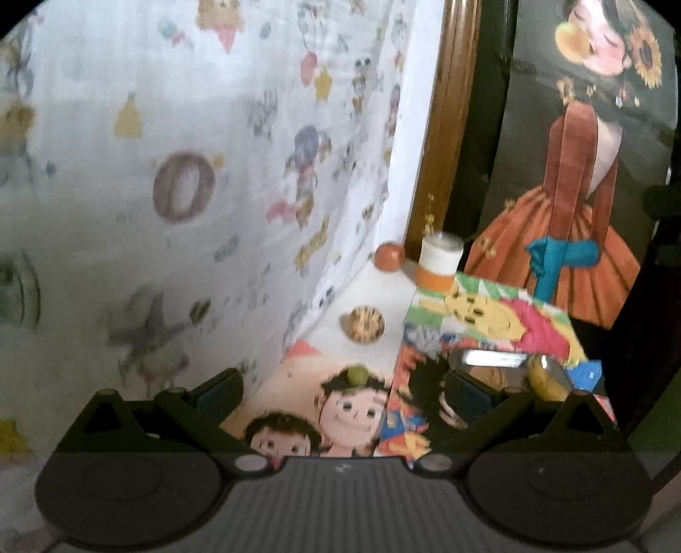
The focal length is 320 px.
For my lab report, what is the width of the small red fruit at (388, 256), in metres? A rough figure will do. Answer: about 0.07m
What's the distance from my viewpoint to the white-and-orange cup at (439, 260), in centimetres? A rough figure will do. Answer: about 58cm
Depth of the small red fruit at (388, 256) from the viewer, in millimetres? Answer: about 649mm
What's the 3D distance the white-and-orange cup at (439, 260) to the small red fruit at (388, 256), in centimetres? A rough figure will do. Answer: about 11cm
